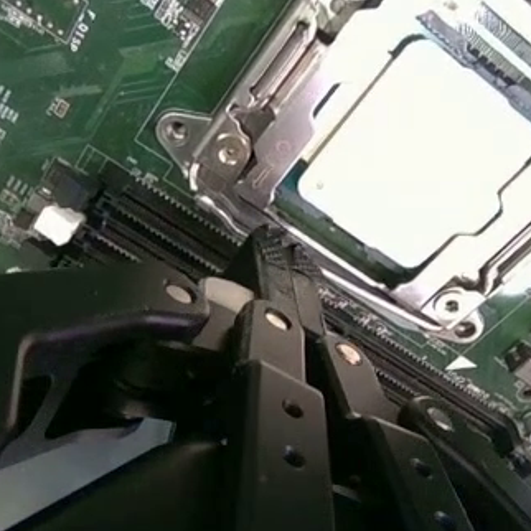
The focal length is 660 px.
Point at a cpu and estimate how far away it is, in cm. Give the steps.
Position in the image: (421, 150)
Opposite edges: (362, 239), (484, 81)
Span in the image = √((484 − 362)² + (239 − 81)²) = 200 px
Actual span ≈ 4.3 cm
Depth = focal length × actual span ÷ span in the image = 660 × 4.3 ÷ 200 = 14.2 cm
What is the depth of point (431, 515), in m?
0.083
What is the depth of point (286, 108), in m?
0.142
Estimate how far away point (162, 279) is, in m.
0.112
